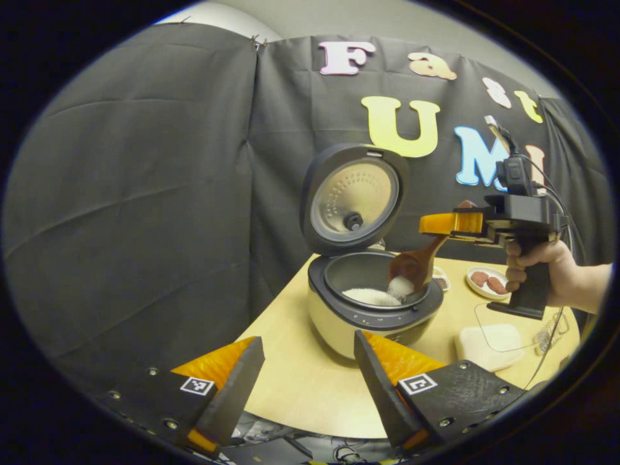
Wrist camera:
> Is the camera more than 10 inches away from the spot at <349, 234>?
Yes
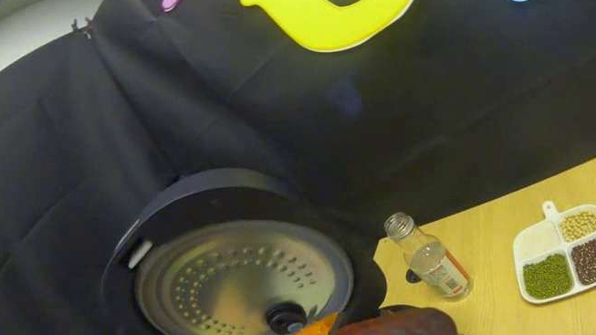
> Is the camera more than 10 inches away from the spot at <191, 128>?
Yes
